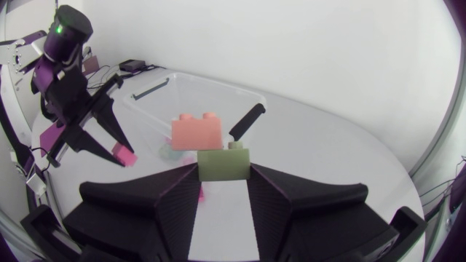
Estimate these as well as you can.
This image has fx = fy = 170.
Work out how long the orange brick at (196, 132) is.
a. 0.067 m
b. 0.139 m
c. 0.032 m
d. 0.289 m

c

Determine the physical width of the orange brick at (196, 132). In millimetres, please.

20 mm

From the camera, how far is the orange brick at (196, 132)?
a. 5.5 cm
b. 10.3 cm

b

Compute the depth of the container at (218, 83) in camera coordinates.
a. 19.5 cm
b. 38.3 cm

b

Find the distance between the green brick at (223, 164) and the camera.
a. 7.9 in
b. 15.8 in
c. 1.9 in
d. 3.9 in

d

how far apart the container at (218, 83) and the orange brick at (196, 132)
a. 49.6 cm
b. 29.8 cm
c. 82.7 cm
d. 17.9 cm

b

